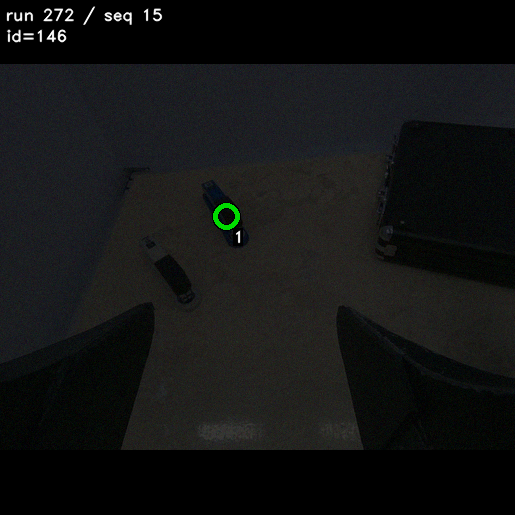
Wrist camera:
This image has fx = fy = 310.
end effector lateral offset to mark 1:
Left by 4.5cm.
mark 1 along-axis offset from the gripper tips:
28.7cm.
